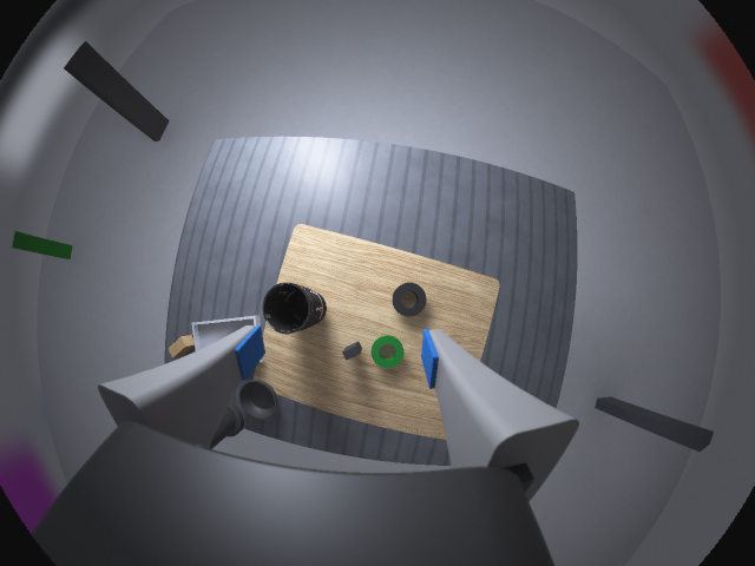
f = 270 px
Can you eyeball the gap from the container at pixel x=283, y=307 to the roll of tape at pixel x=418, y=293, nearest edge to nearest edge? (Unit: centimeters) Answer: about 12.6 centimeters
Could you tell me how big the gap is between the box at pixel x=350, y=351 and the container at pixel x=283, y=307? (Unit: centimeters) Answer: about 6.7 centimeters
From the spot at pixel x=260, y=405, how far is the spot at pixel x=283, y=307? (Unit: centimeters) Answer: about 23.0 centimeters
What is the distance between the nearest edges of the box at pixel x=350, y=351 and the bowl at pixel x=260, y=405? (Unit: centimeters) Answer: about 17.0 centimeters
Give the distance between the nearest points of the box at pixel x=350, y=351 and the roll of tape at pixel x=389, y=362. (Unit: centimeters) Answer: about 1.8 centimeters
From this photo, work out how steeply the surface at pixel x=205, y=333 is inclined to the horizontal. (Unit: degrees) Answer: about 1 deg
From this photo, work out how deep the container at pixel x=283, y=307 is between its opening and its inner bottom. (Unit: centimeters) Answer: about 13.0 centimeters
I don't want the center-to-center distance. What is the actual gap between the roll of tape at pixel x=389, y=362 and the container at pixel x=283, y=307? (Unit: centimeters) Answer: about 10.6 centimeters
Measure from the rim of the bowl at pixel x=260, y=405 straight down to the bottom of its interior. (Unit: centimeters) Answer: about 2.6 centimeters
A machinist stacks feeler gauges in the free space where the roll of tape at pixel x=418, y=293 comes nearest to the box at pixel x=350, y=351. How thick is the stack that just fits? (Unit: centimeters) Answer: about 9.2 centimeters
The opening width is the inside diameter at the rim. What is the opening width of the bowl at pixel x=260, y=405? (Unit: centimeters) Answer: about 7.9 centimeters
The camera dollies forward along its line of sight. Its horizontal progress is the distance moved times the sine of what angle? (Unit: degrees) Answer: about 5 deg
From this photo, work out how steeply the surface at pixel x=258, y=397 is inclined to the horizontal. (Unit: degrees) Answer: about 1 deg
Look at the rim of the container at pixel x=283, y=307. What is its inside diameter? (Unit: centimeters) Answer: about 7.0 centimeters
